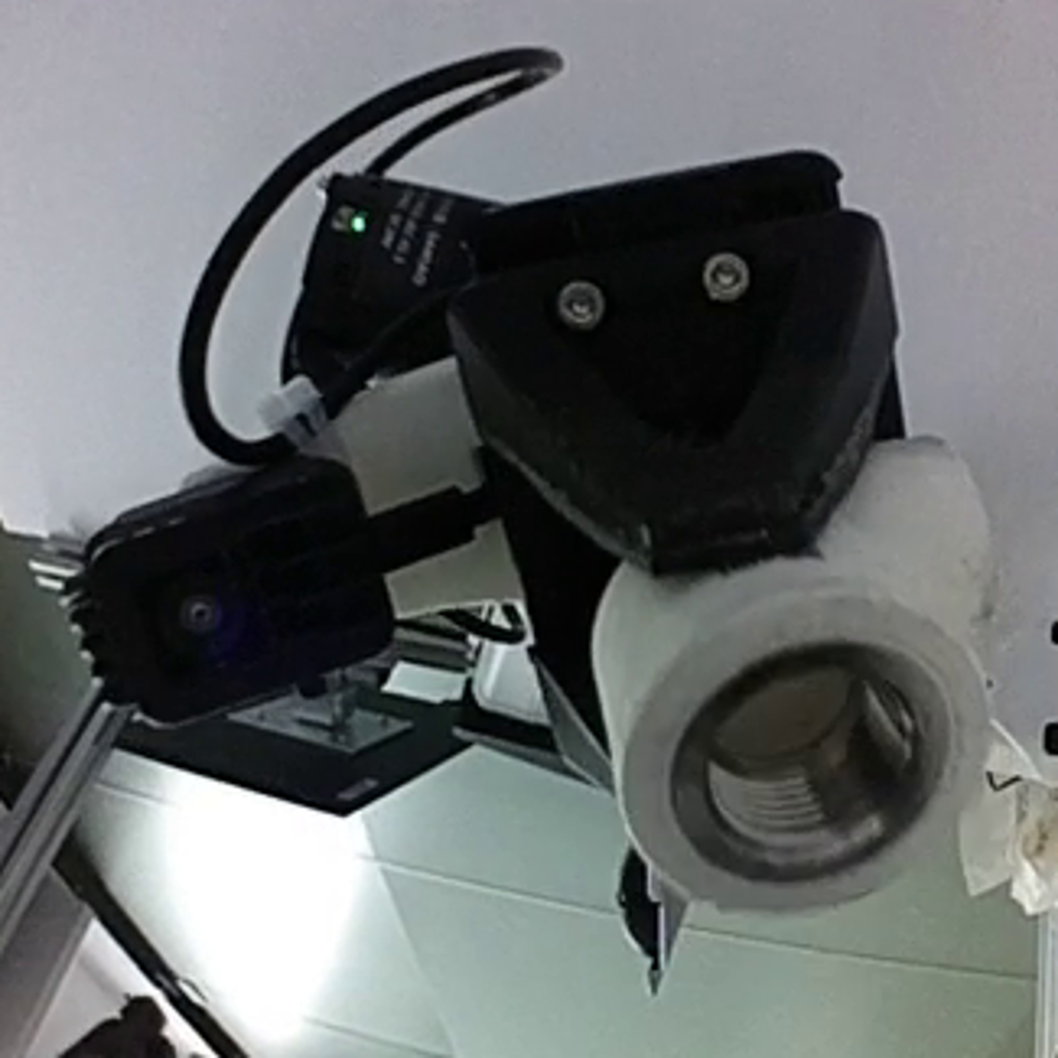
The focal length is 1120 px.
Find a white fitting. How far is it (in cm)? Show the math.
Pixel: (893, 587)
Endpoints: (607, 718), (978, 652)
Size in the image = √((978 − 607)² + (718 − 652)²) = 377 px
Physical size ≈ 3.7 cm
Distance from the camera = focal length × physical size ÷ size in the image = 1120 × 3.7 ÷ 377 = 11.0 cm
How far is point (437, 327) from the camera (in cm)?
24.6
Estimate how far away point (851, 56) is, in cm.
47.1
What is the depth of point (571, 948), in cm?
202.4
